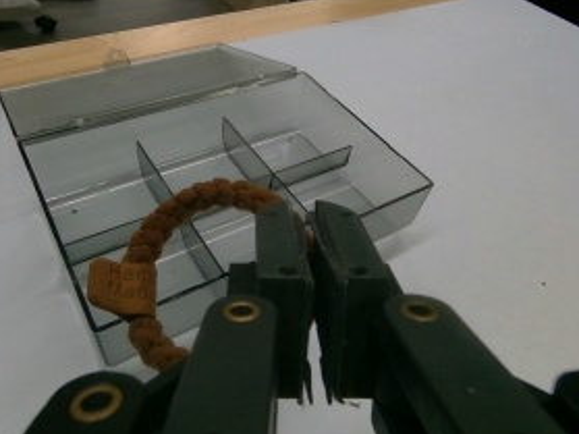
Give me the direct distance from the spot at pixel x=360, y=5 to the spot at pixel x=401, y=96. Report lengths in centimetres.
It's about 22.7 centimetres.

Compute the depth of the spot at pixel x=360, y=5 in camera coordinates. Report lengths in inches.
The camera is 21.7 inches from the spot at pixel x=360, y=5.

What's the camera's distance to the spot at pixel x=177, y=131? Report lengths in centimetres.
It's 27.7 centimetres away.

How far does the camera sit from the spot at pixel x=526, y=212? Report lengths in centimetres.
About 31.0 centimetres.

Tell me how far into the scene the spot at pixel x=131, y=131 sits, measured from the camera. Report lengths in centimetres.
Roughly 25.7 centimetres from the viewpoint.

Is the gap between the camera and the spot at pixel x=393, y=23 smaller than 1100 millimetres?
yes

